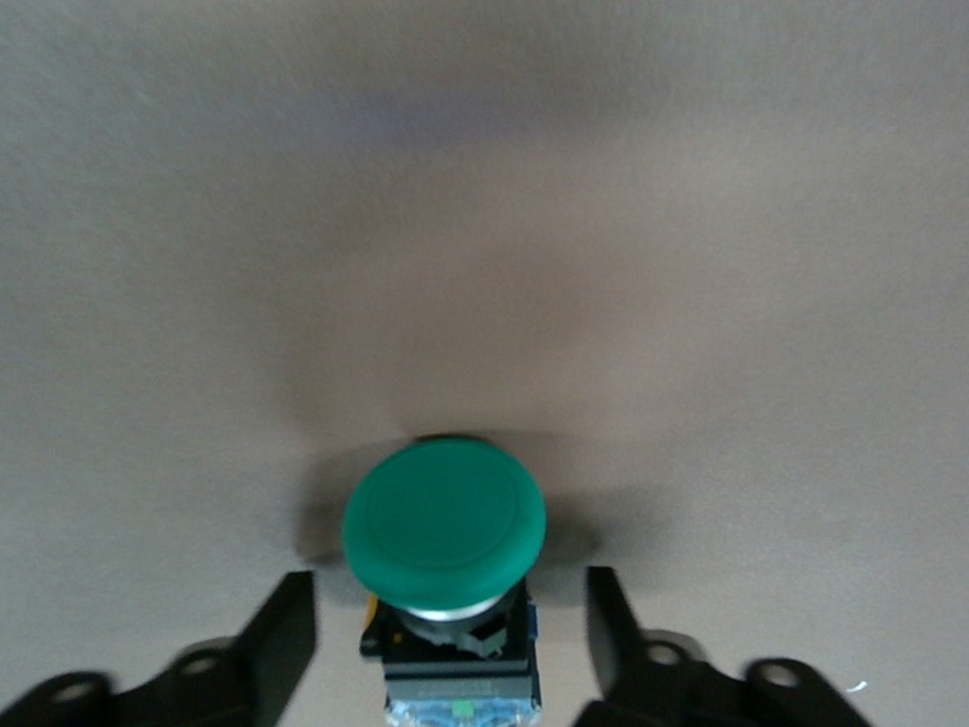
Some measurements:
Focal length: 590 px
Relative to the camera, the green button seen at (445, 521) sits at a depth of eleven centimetres.
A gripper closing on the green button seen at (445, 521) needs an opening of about four centimetres.
